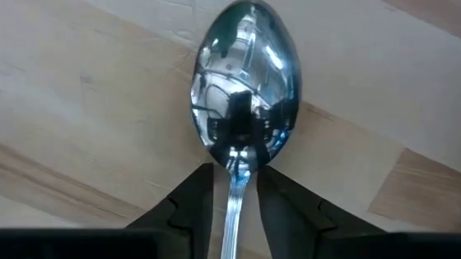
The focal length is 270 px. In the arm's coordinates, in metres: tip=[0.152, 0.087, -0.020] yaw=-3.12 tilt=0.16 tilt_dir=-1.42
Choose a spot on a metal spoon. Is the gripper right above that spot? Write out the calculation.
Metal spoon: pixel (244, 80)
Going straight down, the gripper lands at: (237, 175)
Gap right in the image ≈ 0.001 m
Gap up in the image ≈ 0.039 m
Image right, in the arm's axes = (cos(yaw), sin(yaw)) = (cos(-3.12), sin(-3.12)) = (-1.000, -0.022)
Image up, in the arm's axes = (-sin(yaw), cos(yaw)) = (0.022, -1.000)
Move = gap right × image right + gap up × image up = 0.001 × (-1.000, -0.022) + 0.039 × (0.022, -1.000) = (0.000, -0.039) m
New position = tip + move = (0.152, 0.087) + (0.000, -0.039) = (0.152, 0.048) m
Length of the move = √(0.000² + (-0.039)²) = 0.039 m
Lined up (within 0.02 m)? 0.039 ≥ 0.02, so no
